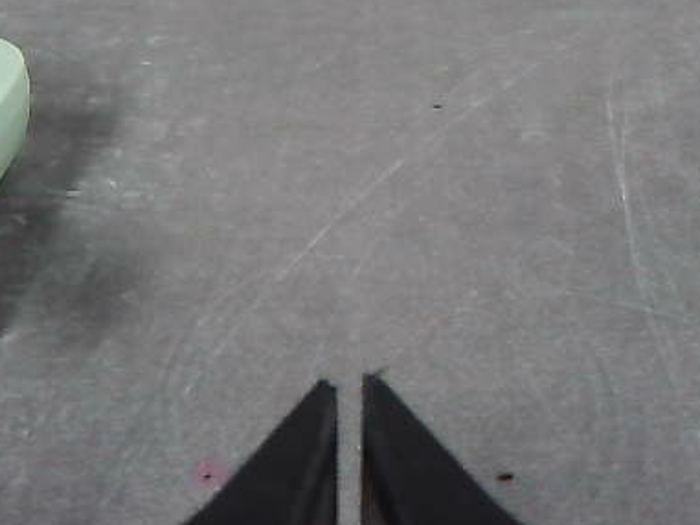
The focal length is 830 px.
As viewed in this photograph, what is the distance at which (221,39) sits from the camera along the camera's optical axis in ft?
1.706

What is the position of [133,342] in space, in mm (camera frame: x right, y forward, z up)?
(-78, 300, -29)

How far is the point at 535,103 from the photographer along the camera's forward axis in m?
0.452

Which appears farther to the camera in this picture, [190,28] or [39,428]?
[190,28]

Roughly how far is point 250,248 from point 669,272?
17.1 cm

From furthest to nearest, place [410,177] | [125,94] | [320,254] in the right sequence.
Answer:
1. [125,94]
2. [410,177]
3. [320,254]

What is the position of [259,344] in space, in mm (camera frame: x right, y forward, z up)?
(-32, 300, -29)

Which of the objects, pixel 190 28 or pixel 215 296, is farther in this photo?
pixel 190 28

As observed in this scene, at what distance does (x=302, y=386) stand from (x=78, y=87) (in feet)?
0.866

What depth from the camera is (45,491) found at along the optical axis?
0.250 m

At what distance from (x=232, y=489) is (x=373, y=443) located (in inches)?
0.76

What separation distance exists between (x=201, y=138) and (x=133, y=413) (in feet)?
0.596

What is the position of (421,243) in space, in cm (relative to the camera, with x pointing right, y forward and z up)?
(3.0, 34.9, 0.8)

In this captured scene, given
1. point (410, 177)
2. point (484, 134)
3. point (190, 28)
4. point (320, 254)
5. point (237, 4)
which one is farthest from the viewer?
point (237, 4)

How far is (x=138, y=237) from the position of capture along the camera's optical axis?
35.0cm

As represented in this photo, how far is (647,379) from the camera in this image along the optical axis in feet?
0.949

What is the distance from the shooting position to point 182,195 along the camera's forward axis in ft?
1.234

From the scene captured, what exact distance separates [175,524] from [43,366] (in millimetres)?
84

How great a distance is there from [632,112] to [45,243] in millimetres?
306

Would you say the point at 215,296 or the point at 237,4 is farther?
the point at 237,4

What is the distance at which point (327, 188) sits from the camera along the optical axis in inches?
15.06

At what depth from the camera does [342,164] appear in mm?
399

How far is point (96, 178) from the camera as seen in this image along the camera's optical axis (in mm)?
385
